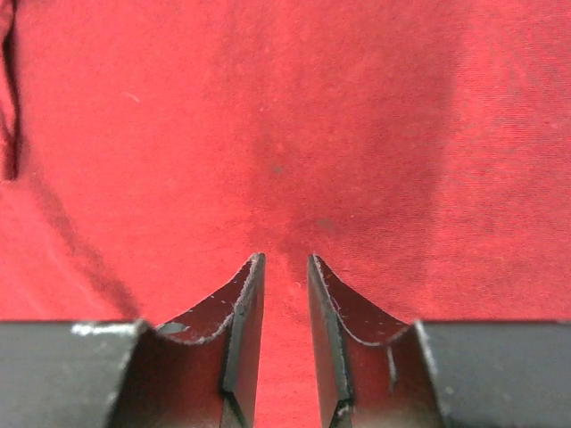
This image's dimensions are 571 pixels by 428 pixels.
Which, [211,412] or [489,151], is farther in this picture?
[489,151]

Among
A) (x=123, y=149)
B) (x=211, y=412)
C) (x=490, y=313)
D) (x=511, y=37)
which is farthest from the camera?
(x=123, y=149)

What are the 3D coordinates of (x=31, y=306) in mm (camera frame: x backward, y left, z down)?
(-224, 167, 57)

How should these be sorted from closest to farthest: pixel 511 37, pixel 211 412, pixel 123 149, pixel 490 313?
pixel 211 412, pixel 511 37, pixel 490 313, pixel 123 149

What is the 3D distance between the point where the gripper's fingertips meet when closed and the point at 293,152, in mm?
50

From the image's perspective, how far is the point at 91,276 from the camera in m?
0.205

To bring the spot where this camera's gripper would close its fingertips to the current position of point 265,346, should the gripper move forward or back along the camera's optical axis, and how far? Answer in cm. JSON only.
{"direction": "forward", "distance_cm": 3.3}

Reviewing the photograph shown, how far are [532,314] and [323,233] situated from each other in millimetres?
95

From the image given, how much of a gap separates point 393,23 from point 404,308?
0.121 metres

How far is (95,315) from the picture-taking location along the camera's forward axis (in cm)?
21.1

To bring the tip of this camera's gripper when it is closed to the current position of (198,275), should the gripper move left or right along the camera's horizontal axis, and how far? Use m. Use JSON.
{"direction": "left", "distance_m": 0.046}

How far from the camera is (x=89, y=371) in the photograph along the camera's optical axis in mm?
31

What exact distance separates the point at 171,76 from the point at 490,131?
5.56 inches

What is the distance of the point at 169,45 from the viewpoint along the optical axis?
0.162 m

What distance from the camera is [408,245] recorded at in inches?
6.04

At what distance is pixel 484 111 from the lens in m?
0.134

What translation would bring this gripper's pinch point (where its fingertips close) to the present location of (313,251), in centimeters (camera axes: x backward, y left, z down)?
(-1.6, -1.3, -0.3)

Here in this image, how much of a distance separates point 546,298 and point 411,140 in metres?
0.087

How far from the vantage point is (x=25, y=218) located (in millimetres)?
210

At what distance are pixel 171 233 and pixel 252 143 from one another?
6.5 centimetres

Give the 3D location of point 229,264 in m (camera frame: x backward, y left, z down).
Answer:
(-0.178, 0.030, 0.024)

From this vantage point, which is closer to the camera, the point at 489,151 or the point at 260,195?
the point at 489,151

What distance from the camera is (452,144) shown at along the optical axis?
139 mm

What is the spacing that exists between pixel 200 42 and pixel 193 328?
0.134 meters

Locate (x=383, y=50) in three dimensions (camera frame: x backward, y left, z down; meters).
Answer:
(-0.139, -0.038, -0.067)

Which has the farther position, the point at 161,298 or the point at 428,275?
the point at 161,298

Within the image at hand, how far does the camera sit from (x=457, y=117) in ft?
0.447
